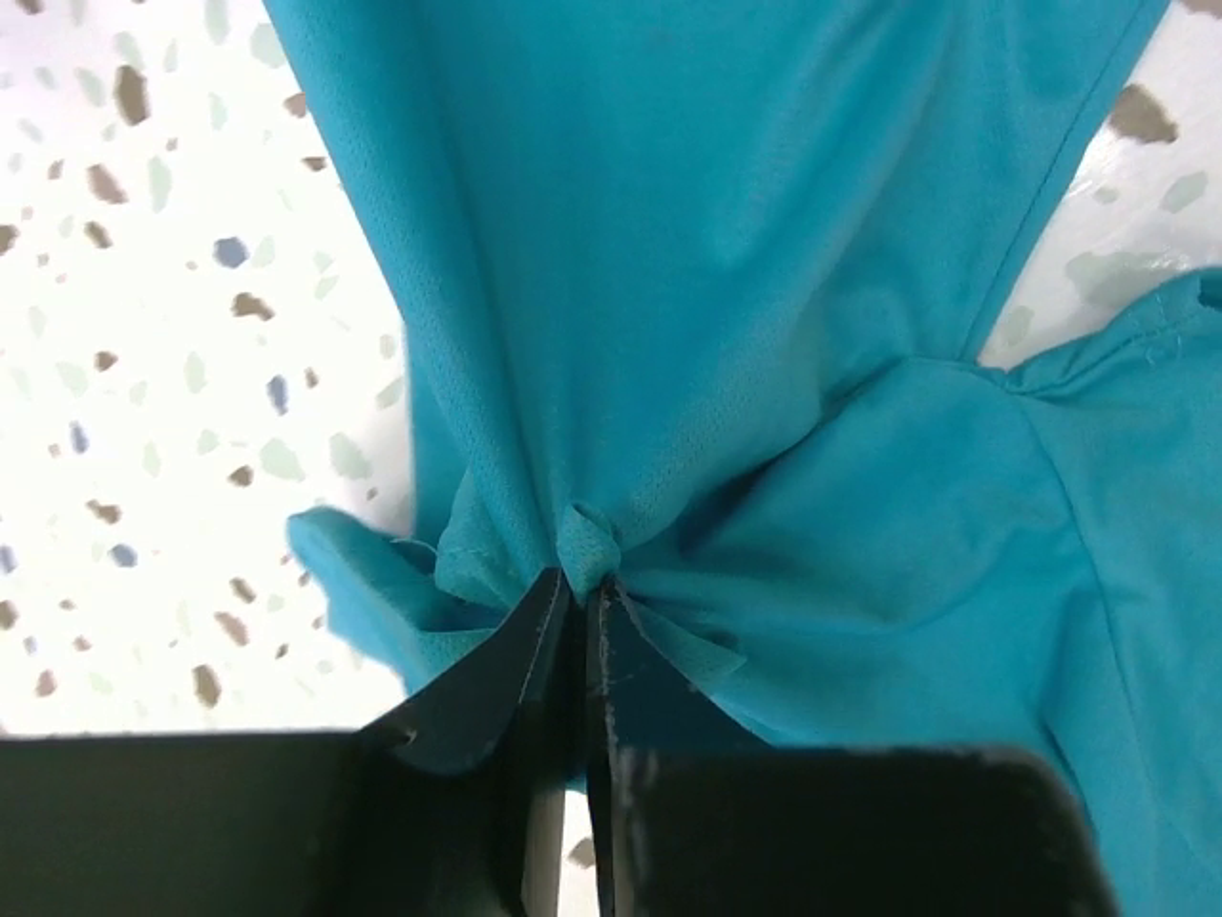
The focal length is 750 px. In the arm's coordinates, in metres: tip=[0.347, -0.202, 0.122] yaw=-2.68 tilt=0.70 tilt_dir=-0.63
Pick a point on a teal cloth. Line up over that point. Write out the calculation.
Teal cloth: at (701, 247)
Spot straight below the gripper: (682, 496)
Error right in the image ~ 0.001 m
Error up in the image ~ 0.069 m
Image right, in the arm's axes = (cos(yaw), sin(yaw)) = (cos(-2.68), sin(-2.68)) = (-0.895, -0.445)
Image up, in the arm's axes = (-sin(yaw), cos(yaw)) = (0.445, -0.895)
Move = error right * image right + error up * image up = 0.001 * (-0.895, -0.445) + 0.069 * (0.445, -0.895) = (0.030, -0.062) m
New position = tip + move = (0.347, -0.202) + (0.030, -0.062) = (0.377, -0.264) m
Distance to move = sqrt(0.030**2 + (-0.062)**2) = 0.069 m
Lined up to begin with (within 0.02 m)? 0.069 >= 0.02, so no
